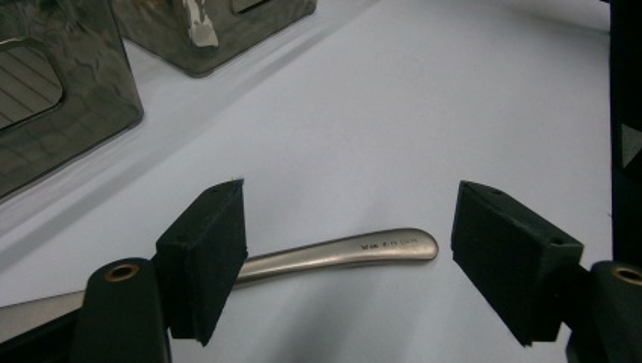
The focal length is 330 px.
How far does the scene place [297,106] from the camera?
8.60 inches

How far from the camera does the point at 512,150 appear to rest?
0.23 metres

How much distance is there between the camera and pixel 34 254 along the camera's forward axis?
0.445ft

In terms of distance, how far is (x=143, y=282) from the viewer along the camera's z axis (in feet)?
0.20

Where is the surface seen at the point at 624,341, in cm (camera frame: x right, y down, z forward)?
(4.6, 2.4, 5.0)

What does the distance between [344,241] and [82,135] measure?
14.0 centimetres

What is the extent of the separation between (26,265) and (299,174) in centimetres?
12.5

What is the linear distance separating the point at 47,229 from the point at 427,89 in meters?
0.25

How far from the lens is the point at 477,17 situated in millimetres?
353

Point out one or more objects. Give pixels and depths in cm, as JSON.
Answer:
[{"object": "metal utensil", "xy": [364, 248], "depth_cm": 15.8}]

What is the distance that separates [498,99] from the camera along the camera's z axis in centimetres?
26.5

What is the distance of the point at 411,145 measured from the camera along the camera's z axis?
213 mm

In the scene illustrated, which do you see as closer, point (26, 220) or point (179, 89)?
point (26, 220)

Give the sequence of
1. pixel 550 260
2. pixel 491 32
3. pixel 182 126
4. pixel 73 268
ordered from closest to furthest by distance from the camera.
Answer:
pixel 550 260 → pixel 73 268 → pixel 182 126 → pixel 491 32

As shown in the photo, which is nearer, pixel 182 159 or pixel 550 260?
pixel 550 260

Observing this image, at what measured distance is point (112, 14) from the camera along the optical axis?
0.466 feet

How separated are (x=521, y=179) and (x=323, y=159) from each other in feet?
0.43

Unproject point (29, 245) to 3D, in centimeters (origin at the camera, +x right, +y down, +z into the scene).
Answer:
(-12.3, 2.7, 13.7)
